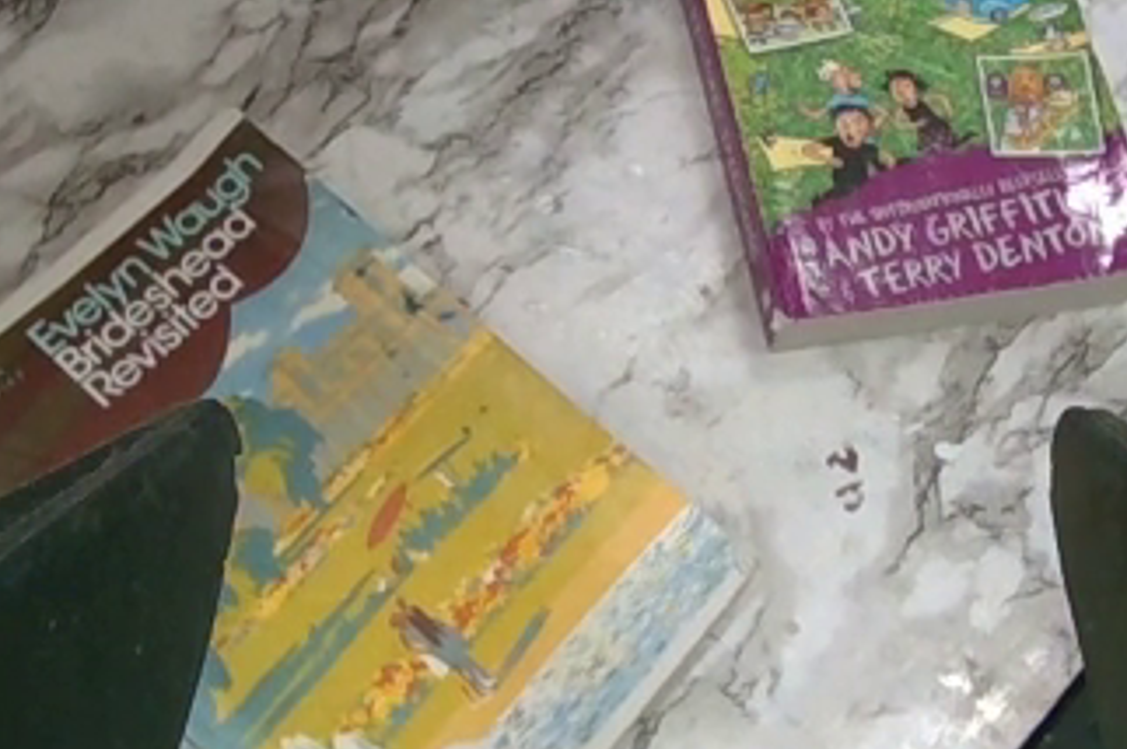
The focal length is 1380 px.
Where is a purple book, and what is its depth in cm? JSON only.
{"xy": [929, 169], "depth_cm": 44.2}
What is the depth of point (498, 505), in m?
0.366
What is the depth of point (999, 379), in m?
0.444
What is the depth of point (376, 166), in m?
0.429
